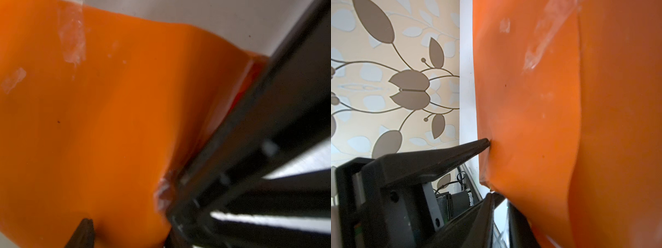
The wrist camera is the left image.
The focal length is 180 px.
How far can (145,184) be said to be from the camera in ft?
0.274

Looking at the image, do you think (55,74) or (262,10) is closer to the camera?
(55,74)

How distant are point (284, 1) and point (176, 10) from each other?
8.0 cm

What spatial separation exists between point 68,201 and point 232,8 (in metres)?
0.181

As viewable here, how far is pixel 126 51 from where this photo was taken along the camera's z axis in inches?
3.54

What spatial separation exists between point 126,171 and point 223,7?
150mm

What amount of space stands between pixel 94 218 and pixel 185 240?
46mm

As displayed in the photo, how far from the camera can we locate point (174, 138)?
0.085 metres

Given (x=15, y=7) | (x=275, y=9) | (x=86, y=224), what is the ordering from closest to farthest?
(x=86, y=224)
(x=15, y=7)
(x=275, y=9)

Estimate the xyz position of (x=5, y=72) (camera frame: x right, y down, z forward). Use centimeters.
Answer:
(-10.3, -3.2, 10.0)

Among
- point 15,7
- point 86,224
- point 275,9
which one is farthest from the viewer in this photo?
point 275,9

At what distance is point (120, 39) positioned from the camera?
0.305ft

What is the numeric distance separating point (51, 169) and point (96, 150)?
1.26 inches

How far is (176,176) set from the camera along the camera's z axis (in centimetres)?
8.2

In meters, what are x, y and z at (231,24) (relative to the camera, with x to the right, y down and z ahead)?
(0.051, -0.076, 0.163)

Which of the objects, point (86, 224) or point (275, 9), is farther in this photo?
point (275, 9)

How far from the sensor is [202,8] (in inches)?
6.48

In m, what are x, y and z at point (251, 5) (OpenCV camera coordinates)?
(0.066, -0.089, 0.163)

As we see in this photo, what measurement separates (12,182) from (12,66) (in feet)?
0.227

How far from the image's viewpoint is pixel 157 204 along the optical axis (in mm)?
81

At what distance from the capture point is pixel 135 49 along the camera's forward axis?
0.089 metres

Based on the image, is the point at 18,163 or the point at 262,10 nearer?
the point at 18,163

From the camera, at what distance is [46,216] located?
97 mm
